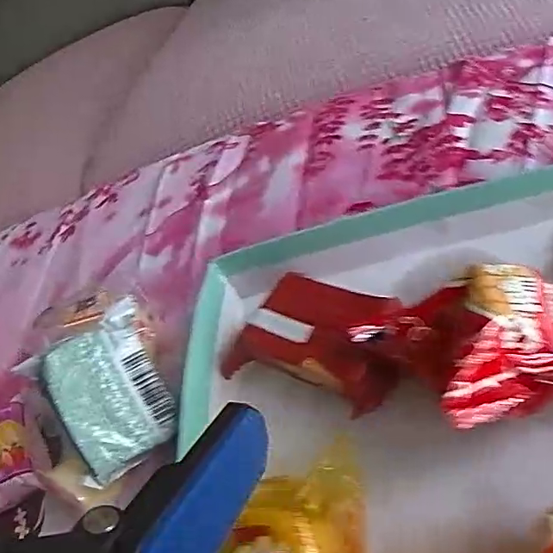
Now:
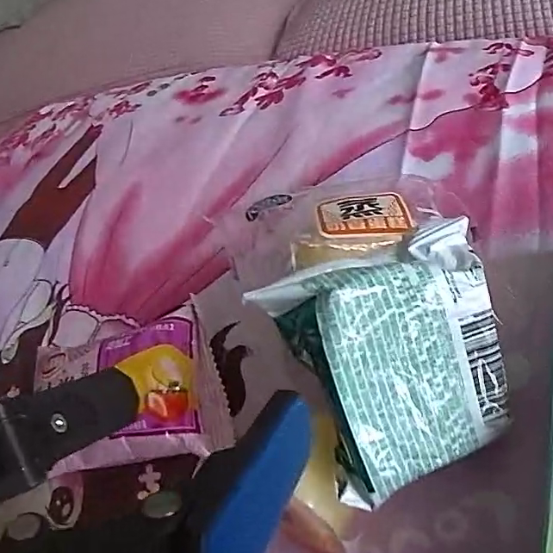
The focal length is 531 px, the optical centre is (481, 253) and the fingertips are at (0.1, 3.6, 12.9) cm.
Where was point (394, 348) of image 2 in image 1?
[85, 384]
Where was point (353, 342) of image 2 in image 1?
[62, 385]
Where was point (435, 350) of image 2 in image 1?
[110, 381]
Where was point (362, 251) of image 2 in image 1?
[77, 331]
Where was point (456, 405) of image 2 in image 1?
[133, 414]
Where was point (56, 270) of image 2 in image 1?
out of view
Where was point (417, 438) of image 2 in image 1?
[114, 438]
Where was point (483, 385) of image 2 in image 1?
[149, 399]
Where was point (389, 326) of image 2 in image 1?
[80, 371]
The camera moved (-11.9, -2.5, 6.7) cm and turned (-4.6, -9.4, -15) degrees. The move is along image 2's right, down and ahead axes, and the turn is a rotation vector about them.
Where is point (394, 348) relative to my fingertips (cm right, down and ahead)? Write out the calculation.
Same point in image 1: (85, 384)
Lens distortion: too large to triangulate
Depth ≈ 13.1 cm
Right of the camera = (x - centre x) * depth / focal length = (394 - 481) * 13.1 / 531 = -2.1 cm
Down from the camera = (y - centre y) * depth / focal length = (348 - 253) * 13.1 / 531 = 2.3 cm
From the fingertips = (right, down, depth) - fingertips = (-2.1, 2.3, 13.1) - (0.1, 3.6, 12.9) = (-2.2, -1.3, 0.2) cm
Between the fingers? maybe
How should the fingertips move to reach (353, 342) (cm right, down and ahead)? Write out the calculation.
Same point in image 1: (62, 385)
Lens distortion: too large to triangulate
Depth ≈ 12.6 cm
Right of the camera = (x - centre x) * depth / focal length = (353 - 481) * 12.6 / 531 = -3.0 cm
Down from the camera = (y - centre y) * depth / focal length = (342 - 253) * 12.6 / 531 = 2.1 cm
From the fingertips = (right, down, depth) - fingertips = (-3.0, 2.1, 12.6) - (0.1, 3.6, 12.9) = (-3.1, -1.5, -0.3) cm
Between the fingers? maybe
